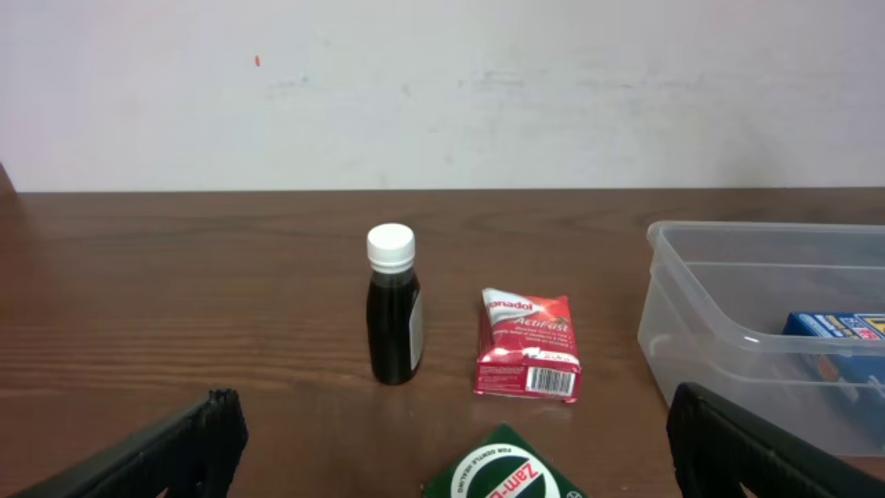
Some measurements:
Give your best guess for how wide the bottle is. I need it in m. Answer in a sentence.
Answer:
The true width of the bottle is 0.035 m.
